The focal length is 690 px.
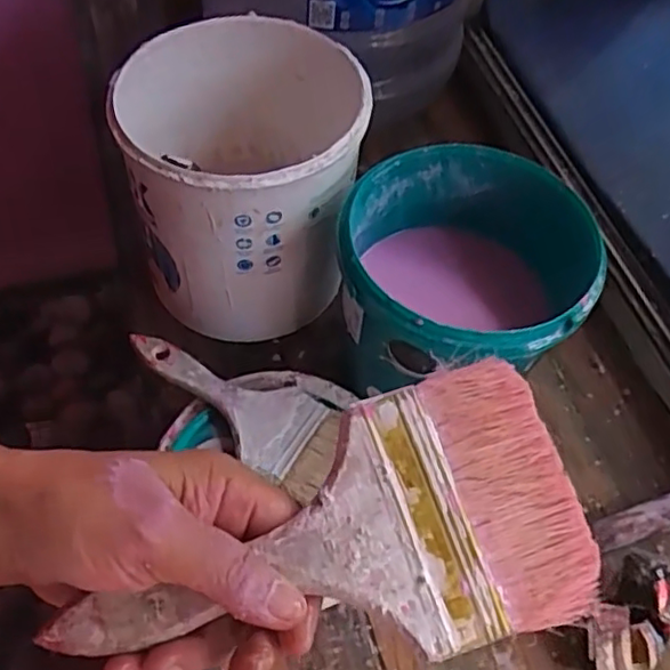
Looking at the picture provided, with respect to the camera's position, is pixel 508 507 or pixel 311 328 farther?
pixel 311 328

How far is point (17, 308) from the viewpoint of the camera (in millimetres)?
1340

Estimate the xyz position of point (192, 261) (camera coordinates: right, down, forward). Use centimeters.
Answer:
(-10.7, -5.4, 50.4)

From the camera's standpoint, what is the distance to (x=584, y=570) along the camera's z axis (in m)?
0.257

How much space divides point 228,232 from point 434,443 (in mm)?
258

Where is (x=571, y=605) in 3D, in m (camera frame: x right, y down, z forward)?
(0.083, 0.097, 0.254)

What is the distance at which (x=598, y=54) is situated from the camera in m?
0.780

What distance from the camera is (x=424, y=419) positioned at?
10.47 inches

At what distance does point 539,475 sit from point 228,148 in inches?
17.95

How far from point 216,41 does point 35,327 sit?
0.992m

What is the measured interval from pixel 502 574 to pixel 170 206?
32.3 centimetres

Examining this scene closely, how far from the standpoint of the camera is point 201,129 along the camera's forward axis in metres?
0.607

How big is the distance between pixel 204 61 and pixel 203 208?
163mm

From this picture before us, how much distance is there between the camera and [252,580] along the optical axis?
0.756 ft

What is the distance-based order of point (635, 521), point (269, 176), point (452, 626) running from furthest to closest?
point (635, 521) → point (269, 176) → point (452, 626)

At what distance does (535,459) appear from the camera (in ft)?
0.876

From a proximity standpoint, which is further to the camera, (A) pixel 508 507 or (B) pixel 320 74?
(B) pixel 320 74

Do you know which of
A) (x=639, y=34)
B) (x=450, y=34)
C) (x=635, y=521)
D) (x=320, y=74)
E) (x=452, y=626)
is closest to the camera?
(x=452, y=626)

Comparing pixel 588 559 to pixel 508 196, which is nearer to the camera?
pixel 588 559

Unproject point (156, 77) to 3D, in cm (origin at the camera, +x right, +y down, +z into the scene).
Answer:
(-14.7, -21.1, 55.7)

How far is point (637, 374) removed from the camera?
0.574 metres

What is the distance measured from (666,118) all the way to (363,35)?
1.094 ft

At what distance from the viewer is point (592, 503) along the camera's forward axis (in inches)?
20.79
